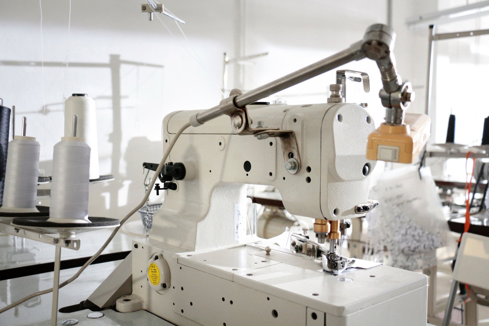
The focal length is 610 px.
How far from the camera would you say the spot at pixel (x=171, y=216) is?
The camera is 1.347 m from the spot at pixel (x=171, y=216).
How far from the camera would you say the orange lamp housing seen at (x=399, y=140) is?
The camera is 0.891 m from the orange lamp housing seen at (x=399, y=140).
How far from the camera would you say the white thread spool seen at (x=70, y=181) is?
The camera is 1.129 m from the white thread spool seen at (x=70, y=181).
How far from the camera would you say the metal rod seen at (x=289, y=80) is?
The camera is 0.937 m from the metal rod seen at (x=289, y=80).
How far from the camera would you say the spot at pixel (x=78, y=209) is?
The camera is 1.136 m from the spot at pixel (x=78, y=209).
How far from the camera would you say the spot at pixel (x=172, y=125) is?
The camera is 1.369 m from the spot at pixel (x=172, y=125).
